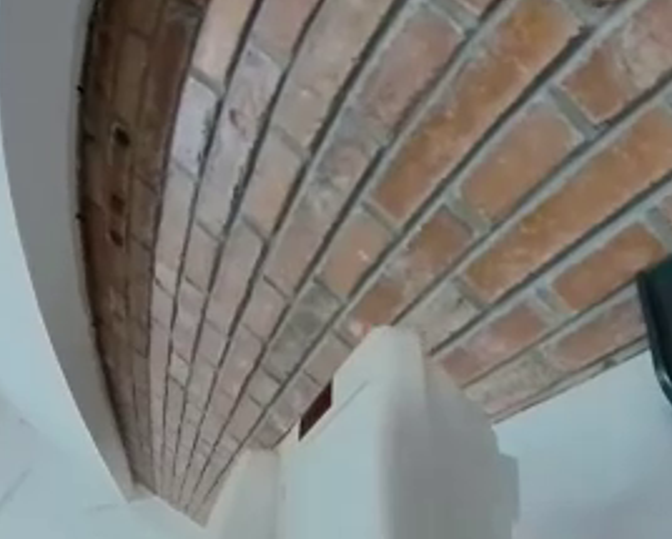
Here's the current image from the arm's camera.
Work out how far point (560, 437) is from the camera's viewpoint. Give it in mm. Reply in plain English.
From the lens, point (560, 437) is about 311 millimetres away.
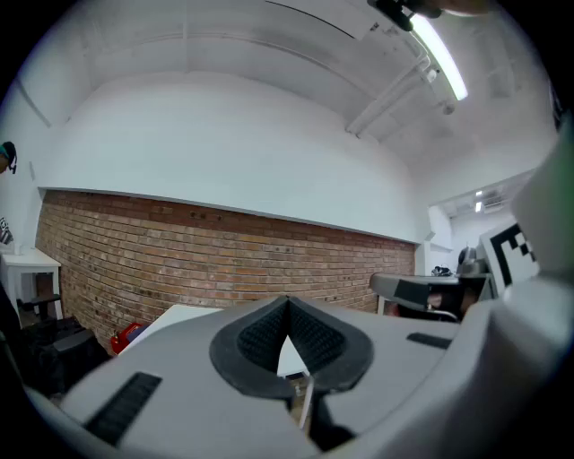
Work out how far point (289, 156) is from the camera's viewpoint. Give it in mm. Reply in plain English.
From the lens, point (289, 156) is about 1064 millimetres away.
